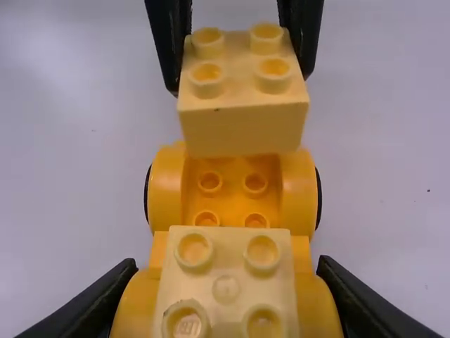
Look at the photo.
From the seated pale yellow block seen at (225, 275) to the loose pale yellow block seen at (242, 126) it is 3.7 centimeters.
